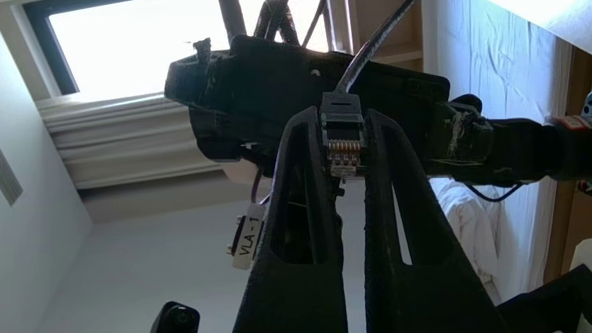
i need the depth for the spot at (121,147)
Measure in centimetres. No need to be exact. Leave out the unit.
314
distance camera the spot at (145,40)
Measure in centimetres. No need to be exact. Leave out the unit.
290
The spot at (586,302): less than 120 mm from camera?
no
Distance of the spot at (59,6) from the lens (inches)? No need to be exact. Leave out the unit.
109
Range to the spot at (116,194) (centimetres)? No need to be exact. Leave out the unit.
339
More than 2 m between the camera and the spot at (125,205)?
yes
